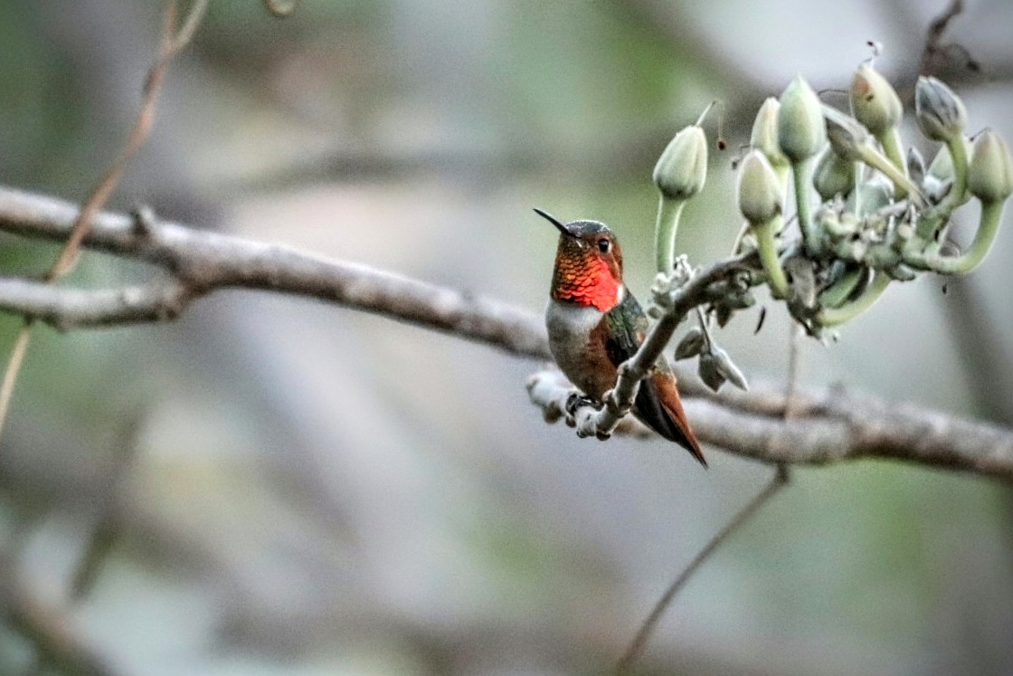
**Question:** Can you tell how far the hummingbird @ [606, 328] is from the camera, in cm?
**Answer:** 51.9cm

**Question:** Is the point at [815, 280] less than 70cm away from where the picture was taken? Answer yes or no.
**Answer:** yes

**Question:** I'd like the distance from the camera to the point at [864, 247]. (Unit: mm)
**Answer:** 397mm

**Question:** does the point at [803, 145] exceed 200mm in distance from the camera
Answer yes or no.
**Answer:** yes

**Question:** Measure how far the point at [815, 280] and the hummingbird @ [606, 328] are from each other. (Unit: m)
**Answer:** 0.126m

